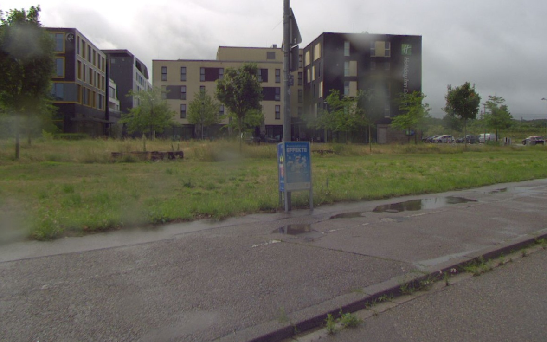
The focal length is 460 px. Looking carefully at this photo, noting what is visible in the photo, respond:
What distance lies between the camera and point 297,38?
27.7 ft

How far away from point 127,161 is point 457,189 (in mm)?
14260

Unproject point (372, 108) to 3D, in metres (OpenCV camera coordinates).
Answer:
(7.36, -4.55, 34.89)

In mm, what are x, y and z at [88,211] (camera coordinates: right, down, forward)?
(-3138, 662, 7689)

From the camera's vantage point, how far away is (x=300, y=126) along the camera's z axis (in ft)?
225

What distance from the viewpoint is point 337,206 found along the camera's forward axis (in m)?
9.32

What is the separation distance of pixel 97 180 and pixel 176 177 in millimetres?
2326

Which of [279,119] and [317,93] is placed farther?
[279,119]

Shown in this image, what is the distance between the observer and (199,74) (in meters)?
75.3

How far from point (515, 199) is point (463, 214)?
283 cm

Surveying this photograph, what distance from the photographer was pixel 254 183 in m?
12.2

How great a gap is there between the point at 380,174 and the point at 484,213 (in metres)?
7.11

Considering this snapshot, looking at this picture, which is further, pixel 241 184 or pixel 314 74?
pixel 314 74

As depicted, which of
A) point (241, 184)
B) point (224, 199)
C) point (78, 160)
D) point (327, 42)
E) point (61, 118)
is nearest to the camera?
point (224, 199)

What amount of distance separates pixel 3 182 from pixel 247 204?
7680 mm

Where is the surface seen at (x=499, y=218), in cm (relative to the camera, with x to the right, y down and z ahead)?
(380, 75, 812)

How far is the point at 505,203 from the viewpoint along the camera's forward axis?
10105 mm

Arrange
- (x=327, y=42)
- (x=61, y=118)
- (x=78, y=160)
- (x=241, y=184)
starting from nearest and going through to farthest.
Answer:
(x=241, y=184) → (x=78, y=160) → (x=61, y=118) → (x=327, y=42)

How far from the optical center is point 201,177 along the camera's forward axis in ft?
46.4

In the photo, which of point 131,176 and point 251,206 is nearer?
point 251,206

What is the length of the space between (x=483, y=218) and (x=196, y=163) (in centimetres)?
1518

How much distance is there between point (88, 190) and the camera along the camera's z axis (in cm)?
1055

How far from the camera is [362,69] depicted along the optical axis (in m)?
69.8
